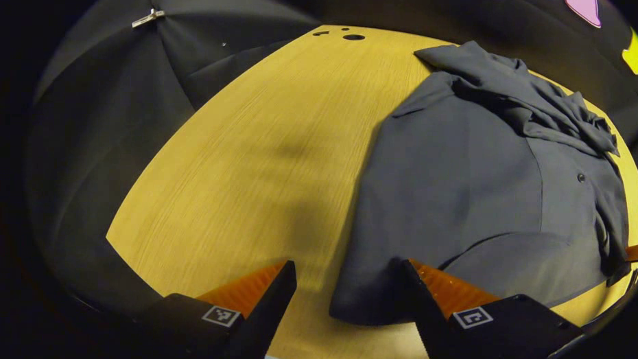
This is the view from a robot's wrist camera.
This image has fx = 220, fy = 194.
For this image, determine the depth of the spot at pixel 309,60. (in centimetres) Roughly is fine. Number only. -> 37
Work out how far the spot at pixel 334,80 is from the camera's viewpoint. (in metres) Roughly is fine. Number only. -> 0.31
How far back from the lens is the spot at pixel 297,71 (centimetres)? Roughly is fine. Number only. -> 34
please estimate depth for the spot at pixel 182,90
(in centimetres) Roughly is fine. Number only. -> 50
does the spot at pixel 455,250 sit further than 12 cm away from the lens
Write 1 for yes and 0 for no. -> 1
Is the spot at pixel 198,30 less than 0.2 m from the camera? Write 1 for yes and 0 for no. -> 0
